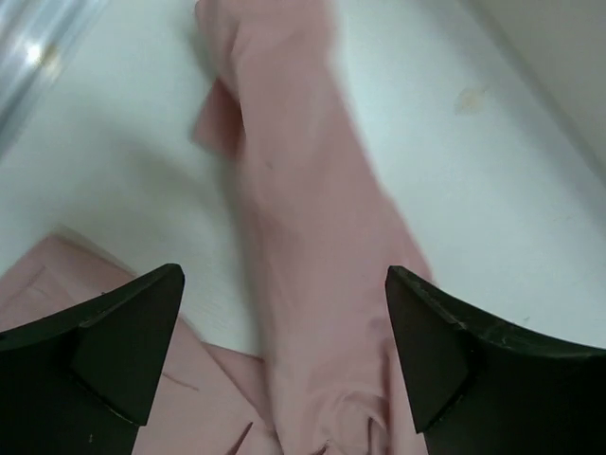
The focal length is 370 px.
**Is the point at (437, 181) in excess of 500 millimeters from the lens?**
No.

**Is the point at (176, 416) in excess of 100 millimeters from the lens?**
Yes.

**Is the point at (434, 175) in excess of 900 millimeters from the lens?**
No.

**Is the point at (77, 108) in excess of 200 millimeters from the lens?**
Yes.

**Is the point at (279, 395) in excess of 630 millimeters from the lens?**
No.

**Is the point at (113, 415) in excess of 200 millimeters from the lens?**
No.

